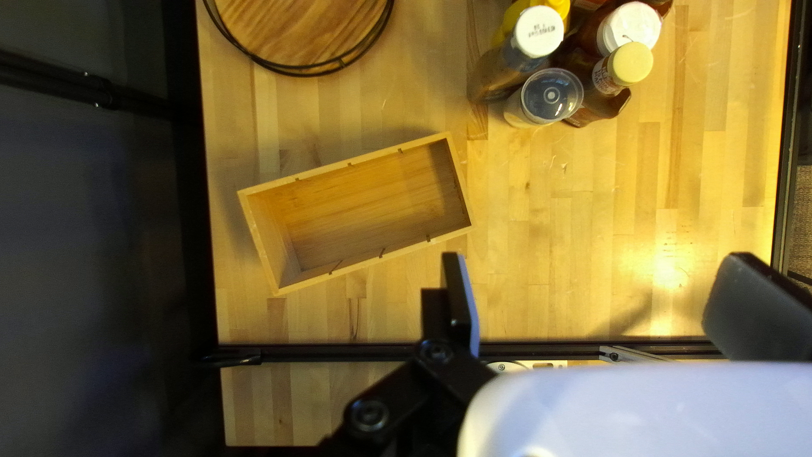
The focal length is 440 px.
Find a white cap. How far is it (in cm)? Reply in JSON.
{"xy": [539, 24], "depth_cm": 37.5}
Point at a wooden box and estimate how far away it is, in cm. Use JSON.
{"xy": [356, 211], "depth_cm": 60.2}
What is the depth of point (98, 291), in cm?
60.5
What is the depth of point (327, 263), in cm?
61.1
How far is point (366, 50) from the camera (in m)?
0.578
